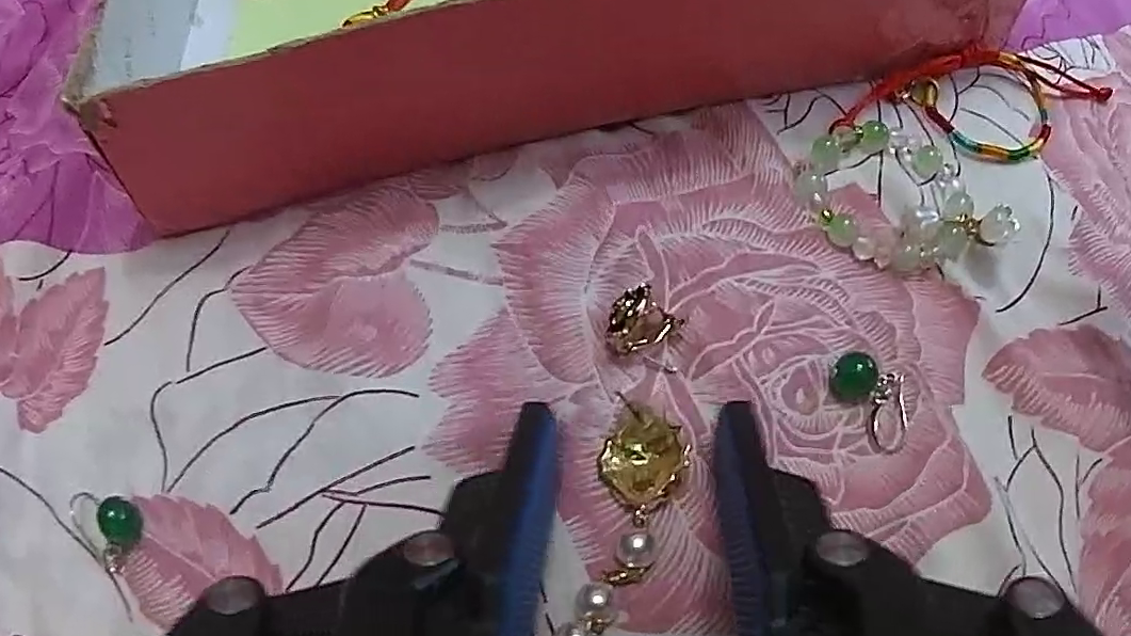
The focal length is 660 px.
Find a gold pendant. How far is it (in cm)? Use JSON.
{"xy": [644, 454], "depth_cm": 11.8}
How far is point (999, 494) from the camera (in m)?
0.117
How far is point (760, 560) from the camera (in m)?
0.076
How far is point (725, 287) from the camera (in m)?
0.141
